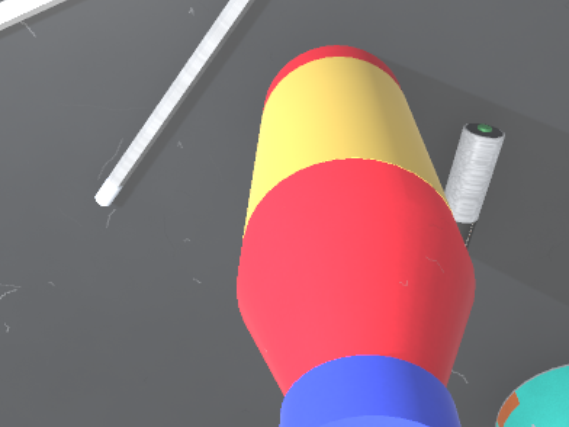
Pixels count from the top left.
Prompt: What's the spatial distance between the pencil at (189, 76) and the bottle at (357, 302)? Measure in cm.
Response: Around 14.1 cm.

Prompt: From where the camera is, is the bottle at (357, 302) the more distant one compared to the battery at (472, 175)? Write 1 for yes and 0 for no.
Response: 0

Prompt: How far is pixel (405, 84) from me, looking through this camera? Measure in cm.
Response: Around 23.9 cm.

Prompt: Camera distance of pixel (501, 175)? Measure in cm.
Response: Around 25.6 cm.

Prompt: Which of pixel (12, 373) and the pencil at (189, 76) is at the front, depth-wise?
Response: The pencil at (189, 76).

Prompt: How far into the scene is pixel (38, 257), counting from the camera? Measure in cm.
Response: Around 28.1 cm.

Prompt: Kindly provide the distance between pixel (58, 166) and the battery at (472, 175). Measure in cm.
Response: Around 16.1 cm.

